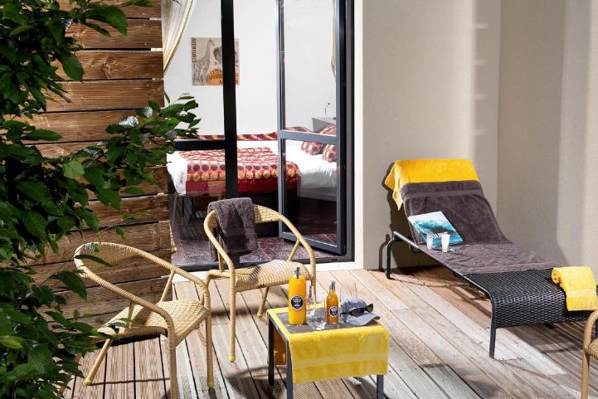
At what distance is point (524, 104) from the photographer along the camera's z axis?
6009 mm

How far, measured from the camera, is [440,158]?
6.41 m

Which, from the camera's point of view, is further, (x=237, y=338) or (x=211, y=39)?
(x=211, y=39)

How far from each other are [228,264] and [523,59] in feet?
9.46

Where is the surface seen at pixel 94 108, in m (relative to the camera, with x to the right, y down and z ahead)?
(-1.14, -0.51, 4.51)

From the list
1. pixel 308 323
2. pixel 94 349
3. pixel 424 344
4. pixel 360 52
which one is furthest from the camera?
pixel 360 52

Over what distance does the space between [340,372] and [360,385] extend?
0.46m

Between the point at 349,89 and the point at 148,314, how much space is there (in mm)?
2943

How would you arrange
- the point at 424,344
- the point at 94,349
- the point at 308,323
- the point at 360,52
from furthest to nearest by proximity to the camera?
the point at 360,52, the point at 424,344, the point at 308,323, the point at 94,349

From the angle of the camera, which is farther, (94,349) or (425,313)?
(425,313)

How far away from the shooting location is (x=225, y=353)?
4.64 m

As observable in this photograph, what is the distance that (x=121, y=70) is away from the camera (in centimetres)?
452

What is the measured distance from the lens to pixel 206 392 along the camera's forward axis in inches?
161

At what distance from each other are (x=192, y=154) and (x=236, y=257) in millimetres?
910

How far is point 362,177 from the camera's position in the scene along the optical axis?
6352mm

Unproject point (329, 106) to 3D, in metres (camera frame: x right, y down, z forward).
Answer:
(0.26, -0.77, 6.56)

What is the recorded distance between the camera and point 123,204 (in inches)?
183

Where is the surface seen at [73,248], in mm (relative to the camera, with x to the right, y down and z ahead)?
(-1278, 278, 4587)

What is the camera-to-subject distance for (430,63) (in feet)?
20.7

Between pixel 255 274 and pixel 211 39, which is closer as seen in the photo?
pixel 255 274

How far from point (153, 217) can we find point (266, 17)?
2.59m

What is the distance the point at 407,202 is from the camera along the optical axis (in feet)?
19.4

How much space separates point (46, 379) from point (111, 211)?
317 cm
